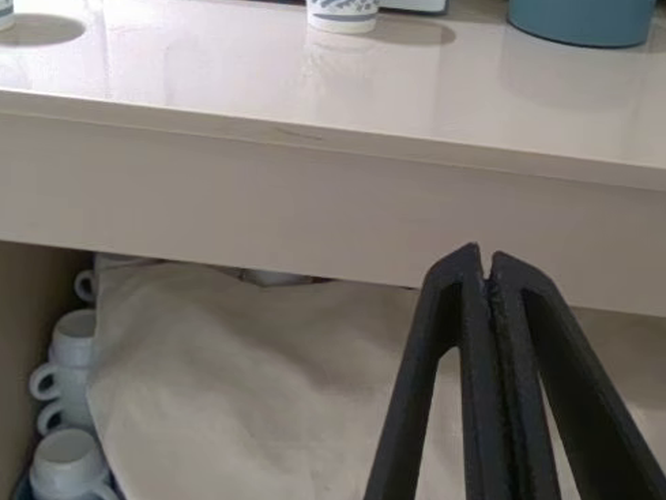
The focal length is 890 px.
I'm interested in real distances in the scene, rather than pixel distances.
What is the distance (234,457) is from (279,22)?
1.244 feet

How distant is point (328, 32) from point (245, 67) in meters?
0.107

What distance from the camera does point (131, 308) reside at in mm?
871

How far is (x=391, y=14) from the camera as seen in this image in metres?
0.741

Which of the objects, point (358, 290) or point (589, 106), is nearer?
point (589, 106)

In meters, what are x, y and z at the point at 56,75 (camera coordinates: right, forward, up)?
(-0.165, 0.565, 0.104)

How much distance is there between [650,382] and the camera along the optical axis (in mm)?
767

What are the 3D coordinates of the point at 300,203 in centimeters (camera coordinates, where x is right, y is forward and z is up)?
(-1.8, 54.9, 2.7)

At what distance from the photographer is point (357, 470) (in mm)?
795

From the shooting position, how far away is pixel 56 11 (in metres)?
0.678

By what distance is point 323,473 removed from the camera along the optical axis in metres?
0.795

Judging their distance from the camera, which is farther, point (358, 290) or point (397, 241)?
point (358, 290)

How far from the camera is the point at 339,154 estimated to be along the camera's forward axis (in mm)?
527

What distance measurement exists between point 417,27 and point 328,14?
0.079 meters

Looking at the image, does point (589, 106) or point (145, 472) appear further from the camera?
point (145, 472)

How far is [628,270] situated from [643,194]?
2.11 inches

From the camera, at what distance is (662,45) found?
720 mm

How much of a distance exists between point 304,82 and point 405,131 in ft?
0.299

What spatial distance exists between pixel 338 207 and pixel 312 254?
39 millimetres

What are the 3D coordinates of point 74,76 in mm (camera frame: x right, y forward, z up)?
(-154, 562, 103)

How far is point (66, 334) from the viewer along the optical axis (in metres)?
0.885
